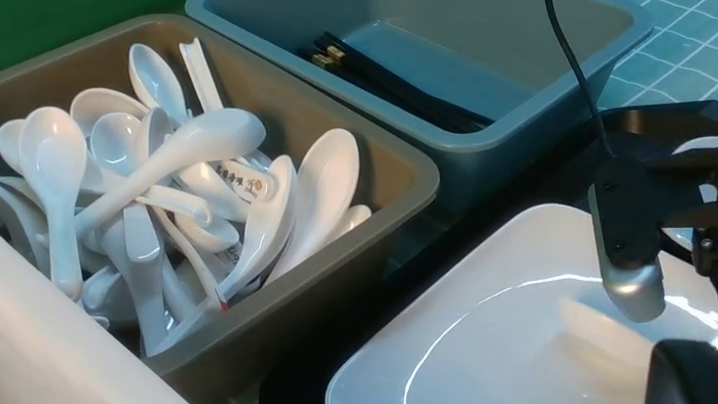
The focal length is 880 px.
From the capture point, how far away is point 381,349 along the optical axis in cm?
50.3

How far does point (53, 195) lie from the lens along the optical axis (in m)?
0.526

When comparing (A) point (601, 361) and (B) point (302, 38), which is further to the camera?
(B) point (302, 38)

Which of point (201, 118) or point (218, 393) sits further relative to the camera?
point (201, 118)

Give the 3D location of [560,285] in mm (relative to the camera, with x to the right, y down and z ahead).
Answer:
(124, 51, 542)

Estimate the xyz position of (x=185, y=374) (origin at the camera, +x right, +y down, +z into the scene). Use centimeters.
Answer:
(-8.4, 8.3, 43.0)

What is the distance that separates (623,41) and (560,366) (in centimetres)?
25.0

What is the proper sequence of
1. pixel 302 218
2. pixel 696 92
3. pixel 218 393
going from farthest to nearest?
pixel 696 92 > pixel 302 218 > pixel 218 393

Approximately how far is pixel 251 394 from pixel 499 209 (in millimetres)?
218

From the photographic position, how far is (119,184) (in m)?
0.529

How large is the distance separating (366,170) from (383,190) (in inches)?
0.68

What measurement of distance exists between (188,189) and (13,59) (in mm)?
187

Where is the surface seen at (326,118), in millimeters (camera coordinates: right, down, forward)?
(-22, -55, 580)

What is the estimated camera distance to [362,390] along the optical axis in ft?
1.577

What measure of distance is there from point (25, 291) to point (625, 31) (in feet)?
1.471

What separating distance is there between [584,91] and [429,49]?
213mm

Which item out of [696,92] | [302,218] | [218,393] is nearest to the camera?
[218,393]

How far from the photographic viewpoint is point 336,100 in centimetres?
60.0

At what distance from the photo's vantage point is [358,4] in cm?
81.6

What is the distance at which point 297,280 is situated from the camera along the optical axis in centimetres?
45.5

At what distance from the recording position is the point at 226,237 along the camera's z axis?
0.529 metres

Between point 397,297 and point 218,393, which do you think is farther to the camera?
point 397,297

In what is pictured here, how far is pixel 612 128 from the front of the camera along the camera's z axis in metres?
0.680
